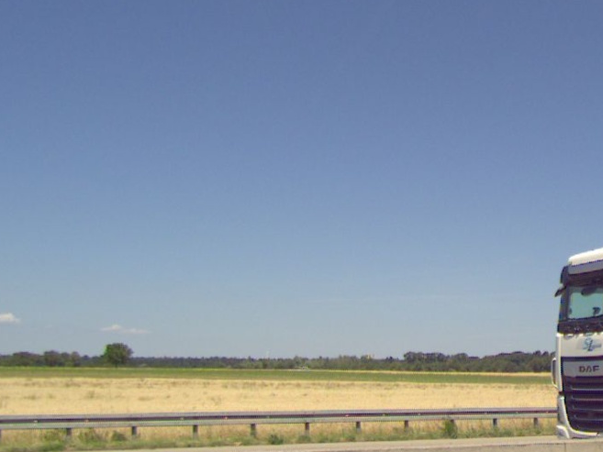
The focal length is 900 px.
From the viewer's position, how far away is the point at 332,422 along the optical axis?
2585 centimetres

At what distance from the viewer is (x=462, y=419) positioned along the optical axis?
27.0 metres

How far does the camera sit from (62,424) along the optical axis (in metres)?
23.9

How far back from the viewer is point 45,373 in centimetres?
6014
